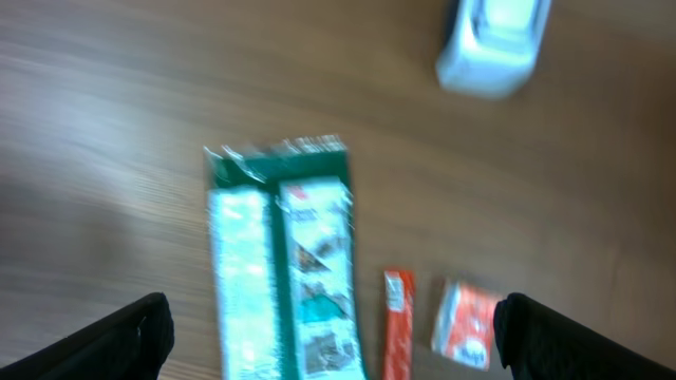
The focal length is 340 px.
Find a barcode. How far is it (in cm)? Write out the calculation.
Pixel: (393, 281)
Edge pixels: (394, 275), (396, 312)
Size in pixels = √((396 − 394)² + (312 − 275)²) = 37 px
Physical size ≈ 3.8 cm
Distance from the camera = focal length × physical size ÷ size in pixels = 340 × 3.8 ÷ 37 = 34.9 cm
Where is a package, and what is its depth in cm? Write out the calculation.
Pixel: (280, 195)
Edge pixels: (214, 268), (352, 257)
Size in pixels = √((352 − 214)² + (268 − 257)²) = 138 px
Physical size ≈ 13.6 cm
Distance from the camera = focal length × physical size ÷ size in pixels = 340 × 13.6 ÷ 138 = 33.5 cm
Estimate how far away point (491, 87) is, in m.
0.395
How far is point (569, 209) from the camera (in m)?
0.409
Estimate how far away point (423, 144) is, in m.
0.387
